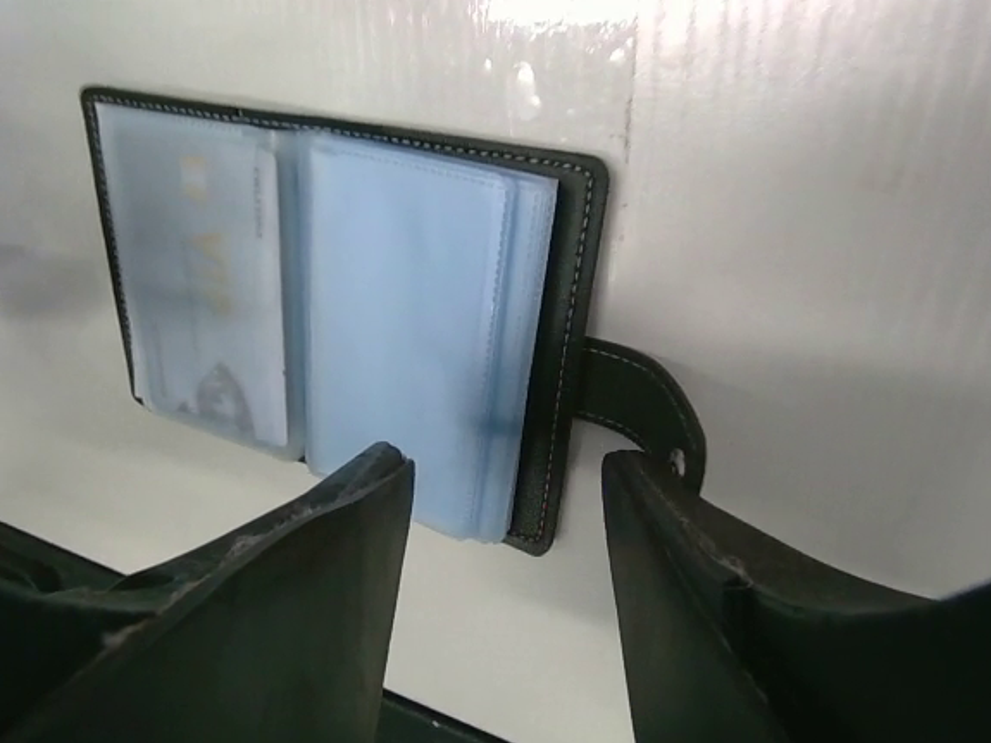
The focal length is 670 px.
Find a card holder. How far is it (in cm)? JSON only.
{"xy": [411, 314], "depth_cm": 16.9}
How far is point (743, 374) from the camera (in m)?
0.150
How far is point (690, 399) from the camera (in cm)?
15.6
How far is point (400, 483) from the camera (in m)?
0.138
